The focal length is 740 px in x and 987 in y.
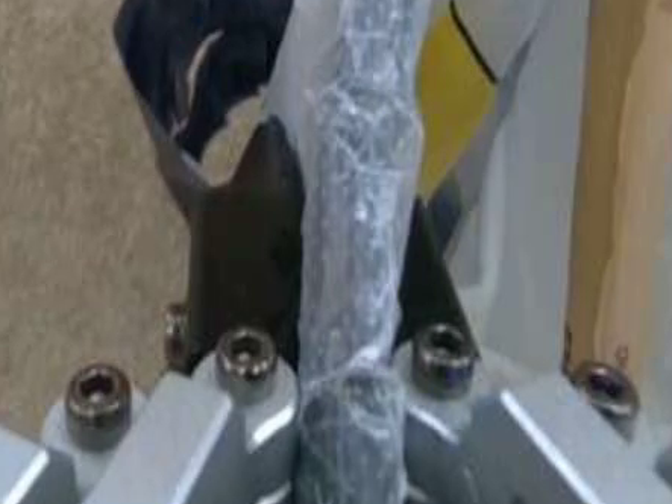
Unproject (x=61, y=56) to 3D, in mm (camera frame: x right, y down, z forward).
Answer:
(-173, -92, 444)

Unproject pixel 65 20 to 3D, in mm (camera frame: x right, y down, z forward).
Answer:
(-173, -111, 452)

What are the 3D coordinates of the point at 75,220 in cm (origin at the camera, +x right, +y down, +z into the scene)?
(-15.3, -1.3, 41.9)

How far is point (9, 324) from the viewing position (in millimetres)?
398

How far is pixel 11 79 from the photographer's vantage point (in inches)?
17.12

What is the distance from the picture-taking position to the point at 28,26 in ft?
1.46

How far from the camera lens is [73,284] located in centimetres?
41.0

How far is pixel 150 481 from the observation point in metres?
0.08

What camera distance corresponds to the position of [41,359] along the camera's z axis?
15.58 inches

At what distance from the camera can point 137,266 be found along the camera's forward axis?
16.48 inches

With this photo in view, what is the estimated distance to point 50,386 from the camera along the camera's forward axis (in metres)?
0.39

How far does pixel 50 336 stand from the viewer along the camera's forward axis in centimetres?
40.0
